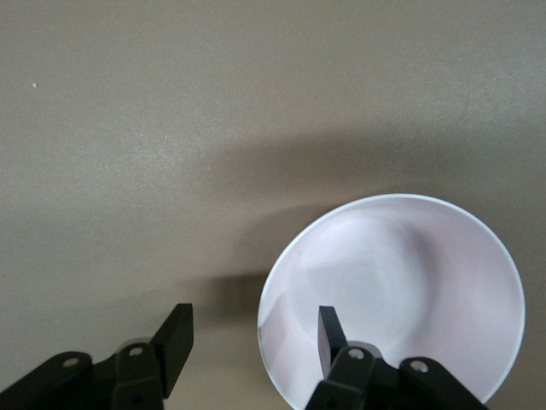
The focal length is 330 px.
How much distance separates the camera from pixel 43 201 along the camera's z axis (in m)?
0.176

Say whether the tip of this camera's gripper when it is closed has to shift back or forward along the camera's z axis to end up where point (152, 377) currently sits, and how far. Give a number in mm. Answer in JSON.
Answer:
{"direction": "back", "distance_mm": 70}

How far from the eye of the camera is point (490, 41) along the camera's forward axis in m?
0.169

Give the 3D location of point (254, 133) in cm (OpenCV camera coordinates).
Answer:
(-1.1, -3.9, 17.3)

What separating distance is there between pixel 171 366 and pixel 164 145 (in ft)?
0.350

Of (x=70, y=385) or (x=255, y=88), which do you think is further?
(x=255, y=88)

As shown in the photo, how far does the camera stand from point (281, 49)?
6.63 inches

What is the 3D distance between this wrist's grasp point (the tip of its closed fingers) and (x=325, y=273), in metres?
0.049

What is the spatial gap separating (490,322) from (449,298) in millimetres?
22

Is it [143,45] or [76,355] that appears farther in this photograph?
[143,45]

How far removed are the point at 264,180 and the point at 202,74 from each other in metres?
0.063

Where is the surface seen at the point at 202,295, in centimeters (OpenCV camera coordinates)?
(-4.1, 4.9, 18.4)

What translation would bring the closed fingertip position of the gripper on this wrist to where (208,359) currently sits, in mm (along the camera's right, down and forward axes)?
(-28, 24, 24)

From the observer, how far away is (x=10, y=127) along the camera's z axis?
6.72 inches

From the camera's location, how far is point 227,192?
17.7 cm

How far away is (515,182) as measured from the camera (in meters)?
0.178

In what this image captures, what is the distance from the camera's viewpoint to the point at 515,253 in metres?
0.184

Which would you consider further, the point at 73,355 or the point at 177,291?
the point at 177,291

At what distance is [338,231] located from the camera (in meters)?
0.177

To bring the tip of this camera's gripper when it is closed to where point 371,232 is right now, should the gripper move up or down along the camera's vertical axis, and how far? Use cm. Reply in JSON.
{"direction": "up", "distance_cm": 4.9}

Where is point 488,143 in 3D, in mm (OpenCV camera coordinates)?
(114, -35, 176)

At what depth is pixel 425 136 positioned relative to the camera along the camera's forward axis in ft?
0.574

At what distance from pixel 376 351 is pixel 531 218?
0.371 ft

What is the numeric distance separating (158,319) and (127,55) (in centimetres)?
14.2

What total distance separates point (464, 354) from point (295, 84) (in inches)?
6.32
